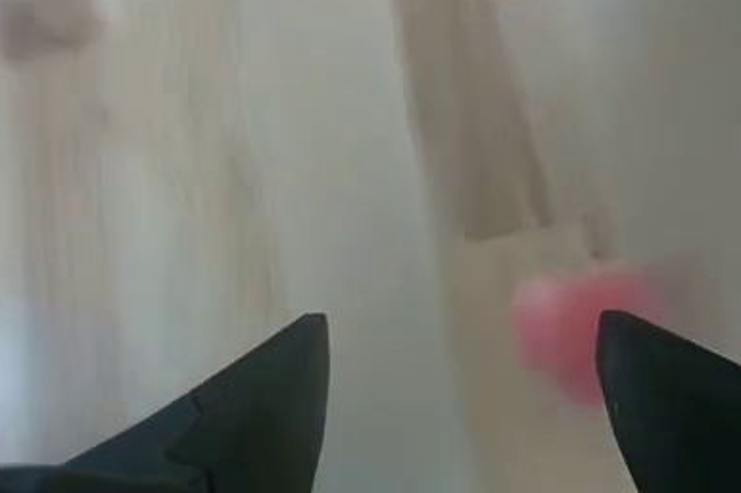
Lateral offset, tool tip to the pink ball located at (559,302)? right by 1.1 inches
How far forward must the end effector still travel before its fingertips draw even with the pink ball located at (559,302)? 1.6 inches
